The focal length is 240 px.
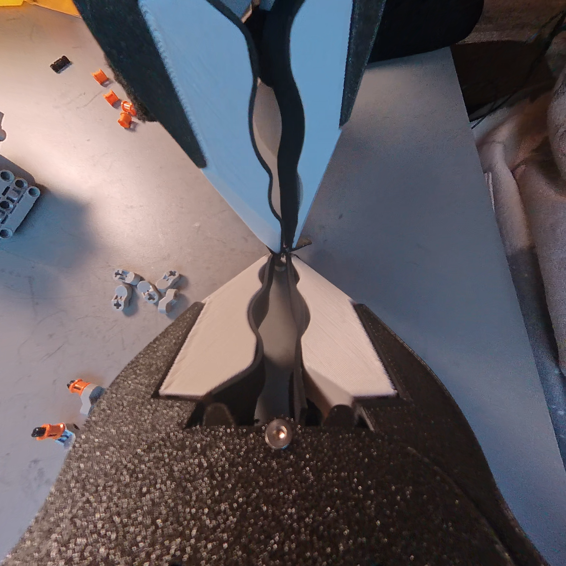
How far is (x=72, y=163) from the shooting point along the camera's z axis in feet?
0.575

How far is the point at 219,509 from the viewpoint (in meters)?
0.042

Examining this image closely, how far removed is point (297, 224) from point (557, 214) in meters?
0.145

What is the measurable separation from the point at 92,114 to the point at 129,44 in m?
0.181

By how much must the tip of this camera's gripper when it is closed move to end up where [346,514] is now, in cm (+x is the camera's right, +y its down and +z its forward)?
(1.1, 5.5, -11.1)

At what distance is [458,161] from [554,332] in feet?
0.407

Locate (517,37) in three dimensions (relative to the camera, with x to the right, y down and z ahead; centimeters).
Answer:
(109.2, -114.1, 110.5)

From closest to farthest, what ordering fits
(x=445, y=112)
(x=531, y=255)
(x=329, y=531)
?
1. (x=329, y=531)
2. (x=531, y=255)
3. (x=445, y=112)

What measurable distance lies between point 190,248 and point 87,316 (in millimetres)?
75

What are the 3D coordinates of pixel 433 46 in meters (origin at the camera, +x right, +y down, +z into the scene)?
(0.121, -0.191, 0.192)

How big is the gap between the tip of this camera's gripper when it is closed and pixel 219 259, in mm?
42

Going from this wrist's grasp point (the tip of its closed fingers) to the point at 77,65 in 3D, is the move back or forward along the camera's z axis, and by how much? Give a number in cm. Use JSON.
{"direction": "forward", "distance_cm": 4.5}

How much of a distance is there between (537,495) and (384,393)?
142mm

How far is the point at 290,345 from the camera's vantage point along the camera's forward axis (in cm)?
14.2

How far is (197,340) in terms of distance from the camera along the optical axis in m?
0.080

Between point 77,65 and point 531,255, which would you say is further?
point 77,65

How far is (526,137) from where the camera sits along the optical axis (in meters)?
0.186

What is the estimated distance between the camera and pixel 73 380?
13.5cm

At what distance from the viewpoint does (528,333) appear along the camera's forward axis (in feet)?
0.476

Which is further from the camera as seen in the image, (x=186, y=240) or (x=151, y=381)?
(x=186, y=240)

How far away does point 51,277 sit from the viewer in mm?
154

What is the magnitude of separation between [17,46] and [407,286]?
0.372 metres

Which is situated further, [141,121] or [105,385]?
[141,121]

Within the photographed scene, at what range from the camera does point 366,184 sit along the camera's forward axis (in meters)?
0.168

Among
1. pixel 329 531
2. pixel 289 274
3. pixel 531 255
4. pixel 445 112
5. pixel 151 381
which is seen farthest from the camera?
pixel 445 112

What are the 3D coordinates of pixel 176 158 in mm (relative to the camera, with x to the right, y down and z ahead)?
(-78, -92, 175)

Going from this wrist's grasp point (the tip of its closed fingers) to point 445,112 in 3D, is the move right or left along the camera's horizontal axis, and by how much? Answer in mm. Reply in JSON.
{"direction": "right", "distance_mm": 124}
